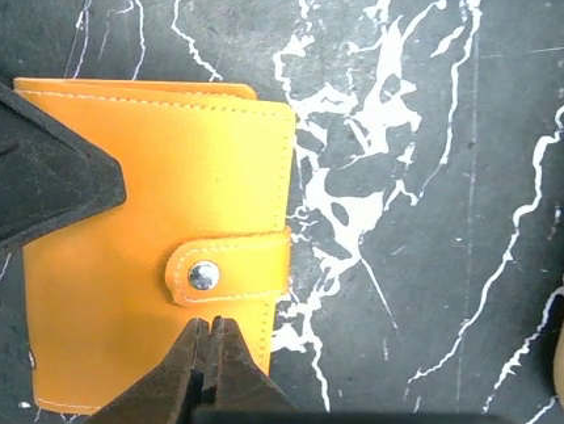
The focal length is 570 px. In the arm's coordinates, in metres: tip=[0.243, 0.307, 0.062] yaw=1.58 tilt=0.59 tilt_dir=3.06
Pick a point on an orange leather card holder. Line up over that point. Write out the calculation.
Orange leather card holder: pixel (175, 259)
Spot straight below the gripper: (207, 298)
Error right in the image ≈ -0.009 m
Error up in the image ≈ 0.013 m
Image right, in the arm's axes = (cos(yaw), sin(yaw)) = (cos(1.58), sin(1.58)) = (-0.009, 1.000)
Image up, in the arm's axes = (-sin(yaw), cos(yaw)) = (-1.000, -0.009)
Move = error right * image right + error up * image up = -0.009 * (-0.009, 1.000) + 0.013 * (-1.000, -0.009) = (-0.013, -0.009) m
New position = tip + move = (0.243, 0.307) + (-0.013, -0.009) = (0.230, 0.298) m
Distance to move = sqrt((-0.013)^2 + (-0.009)^2) = 0.016 m
Lined up before the move (within 0.02 m)? 0.016 < 0.02, so yes
